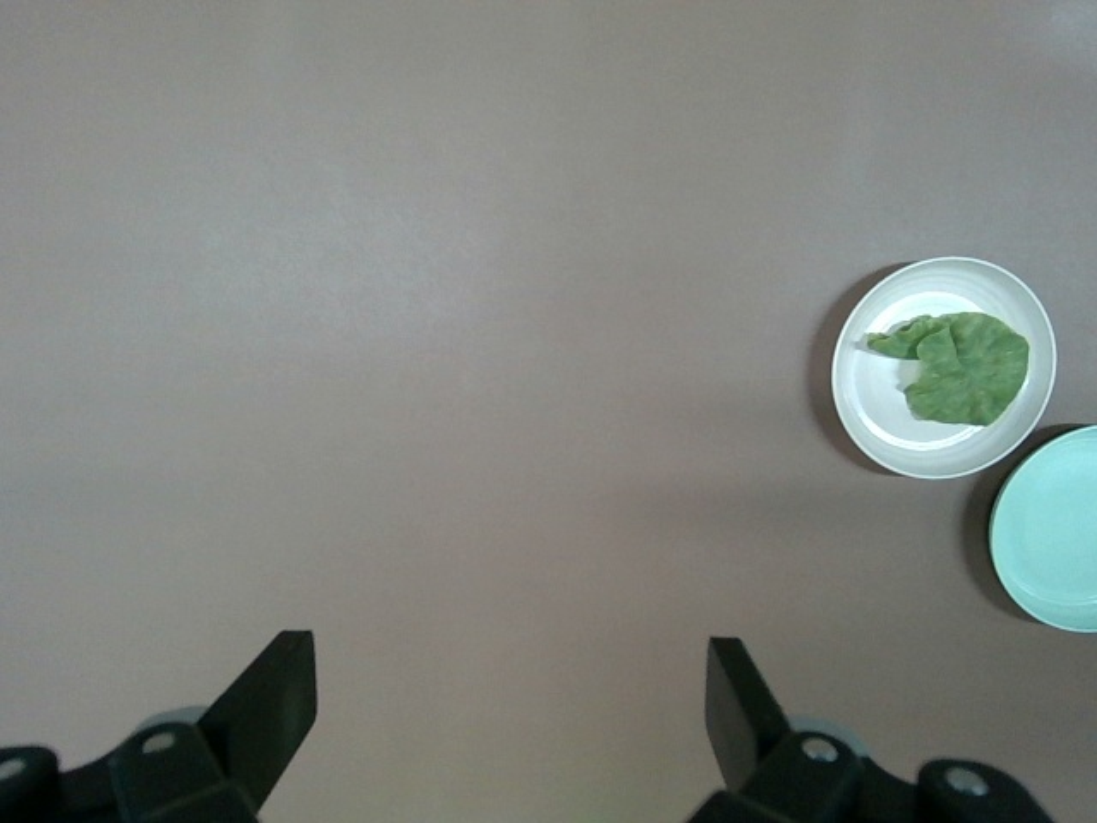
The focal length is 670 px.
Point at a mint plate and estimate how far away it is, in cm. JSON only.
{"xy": [1049, 532], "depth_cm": 62.6}
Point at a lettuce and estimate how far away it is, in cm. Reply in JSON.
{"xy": [965, 364], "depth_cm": 59.5}
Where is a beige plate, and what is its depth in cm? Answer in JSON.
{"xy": [873, 403], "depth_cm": 61.1}
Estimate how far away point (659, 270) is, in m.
0.602
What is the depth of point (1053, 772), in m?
0.666
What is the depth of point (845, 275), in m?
0.600
